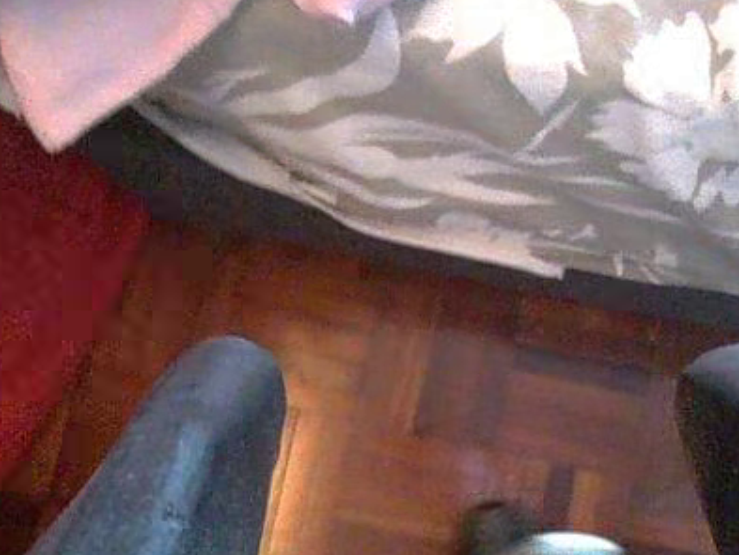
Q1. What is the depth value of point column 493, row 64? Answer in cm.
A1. The camera is 31.4 centimetres from point column 493, row 64.

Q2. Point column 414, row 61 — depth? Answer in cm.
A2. That's 32.0 centimetres.

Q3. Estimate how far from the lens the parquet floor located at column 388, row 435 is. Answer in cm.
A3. It's about 66.4 centimetres away.

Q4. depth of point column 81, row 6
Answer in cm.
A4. That's 30.1 centimetres.

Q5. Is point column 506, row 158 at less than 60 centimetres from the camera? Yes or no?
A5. yes

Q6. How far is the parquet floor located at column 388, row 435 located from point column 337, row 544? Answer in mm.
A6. I'd say 106 millimetres.

